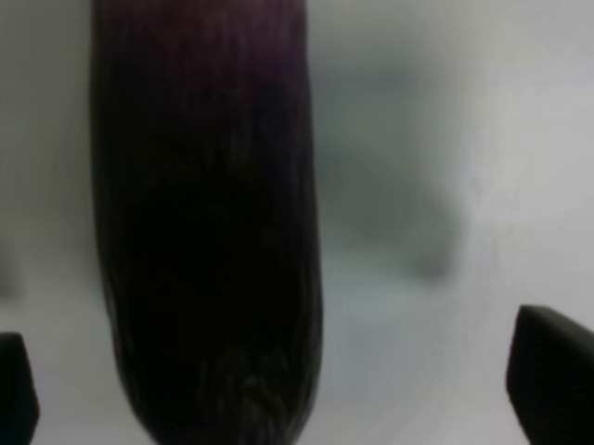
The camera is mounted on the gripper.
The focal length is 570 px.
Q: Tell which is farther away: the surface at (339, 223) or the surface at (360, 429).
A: Probably the surface at (360, 429).
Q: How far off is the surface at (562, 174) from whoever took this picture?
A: Somewhere near 13.8 cm.
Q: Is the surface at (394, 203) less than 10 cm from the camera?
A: no
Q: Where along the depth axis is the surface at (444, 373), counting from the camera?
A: Approximately 16.4 cm.
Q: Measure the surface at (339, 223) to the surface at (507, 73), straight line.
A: I'd say 5.0 cm.
